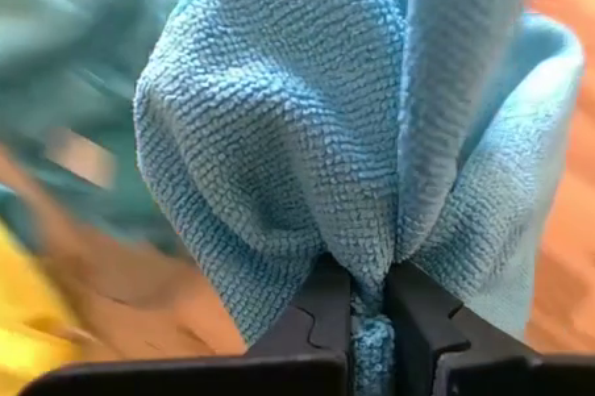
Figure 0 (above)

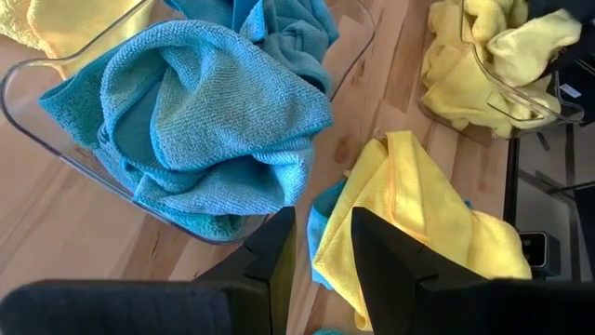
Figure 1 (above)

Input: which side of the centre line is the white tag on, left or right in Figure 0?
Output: Left
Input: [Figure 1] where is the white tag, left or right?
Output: Right
